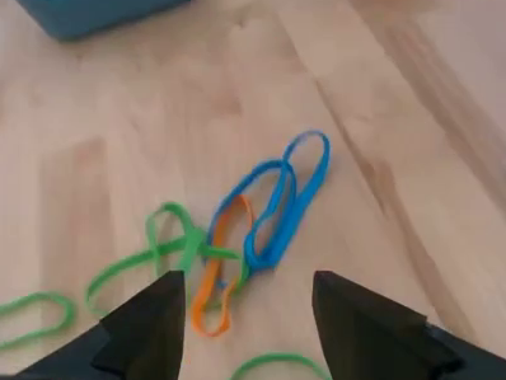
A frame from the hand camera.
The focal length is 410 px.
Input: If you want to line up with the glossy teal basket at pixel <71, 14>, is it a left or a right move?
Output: Easy: left.
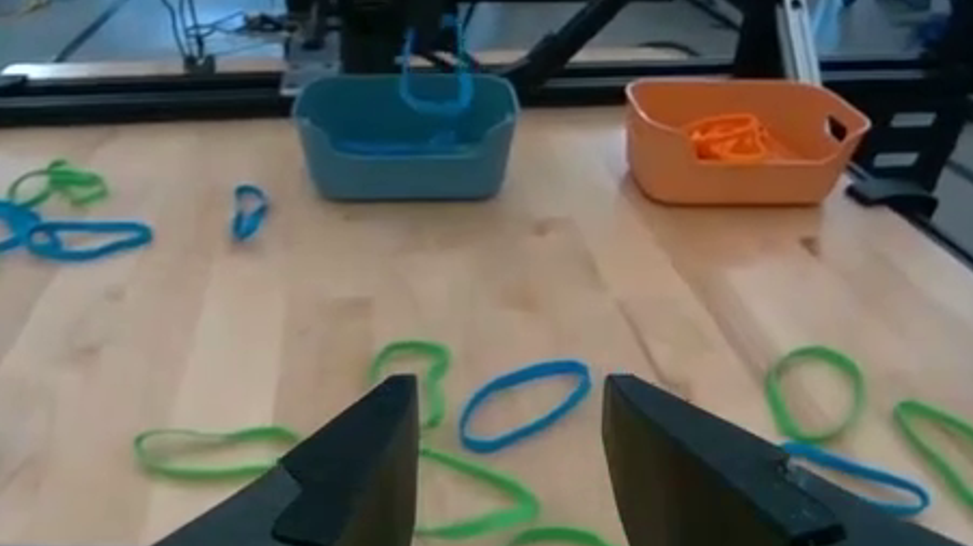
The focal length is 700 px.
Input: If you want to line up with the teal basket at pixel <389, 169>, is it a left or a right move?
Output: Easy: left.
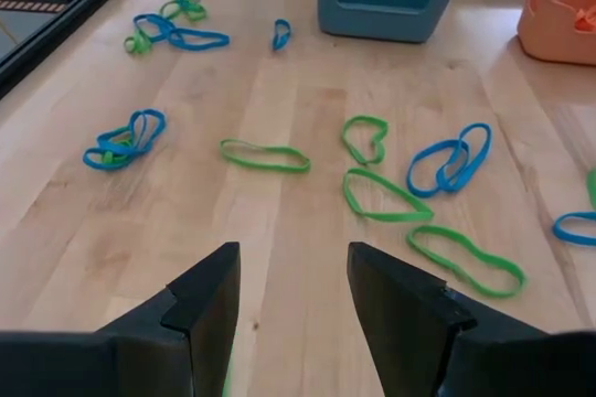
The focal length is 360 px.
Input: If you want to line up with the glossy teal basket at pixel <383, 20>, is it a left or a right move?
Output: Easy: right.
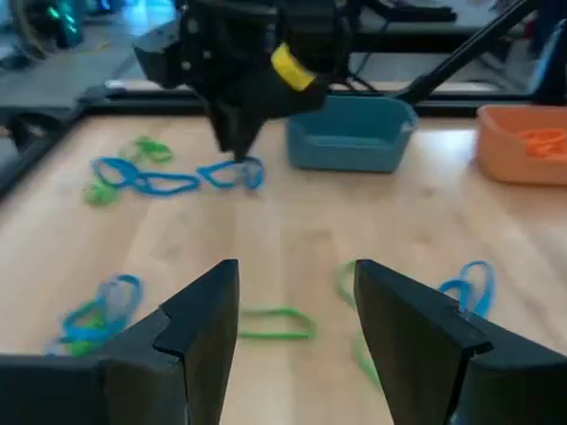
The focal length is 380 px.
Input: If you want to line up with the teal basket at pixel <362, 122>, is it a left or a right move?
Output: Easy: right.
